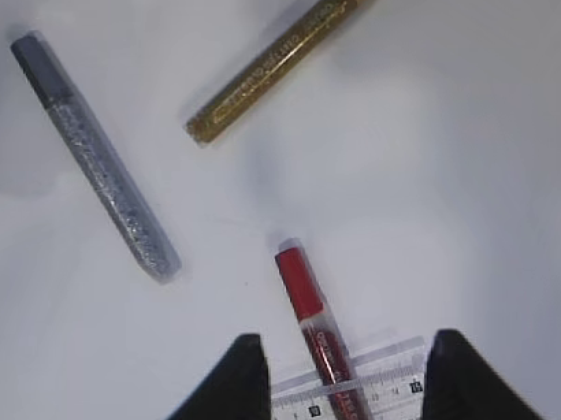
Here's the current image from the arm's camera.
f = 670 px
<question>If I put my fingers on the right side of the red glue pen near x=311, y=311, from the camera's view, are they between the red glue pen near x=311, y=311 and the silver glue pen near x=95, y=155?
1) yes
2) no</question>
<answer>2) no</answer>
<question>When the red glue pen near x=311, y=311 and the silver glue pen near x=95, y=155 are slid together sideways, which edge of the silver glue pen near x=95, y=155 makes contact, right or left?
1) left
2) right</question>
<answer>2) right</answer>
